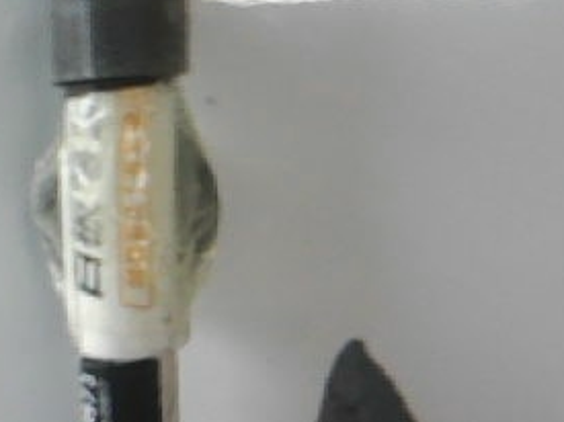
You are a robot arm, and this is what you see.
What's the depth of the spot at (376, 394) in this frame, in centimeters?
About 11.4 cm
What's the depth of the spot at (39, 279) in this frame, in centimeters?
About 17.0 cm
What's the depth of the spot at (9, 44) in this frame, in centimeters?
About 16.2 cm
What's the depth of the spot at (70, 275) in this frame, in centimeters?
About 14.7 cm
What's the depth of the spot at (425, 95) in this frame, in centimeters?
About 17.3 cm
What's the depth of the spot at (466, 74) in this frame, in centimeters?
About 17.3 cm
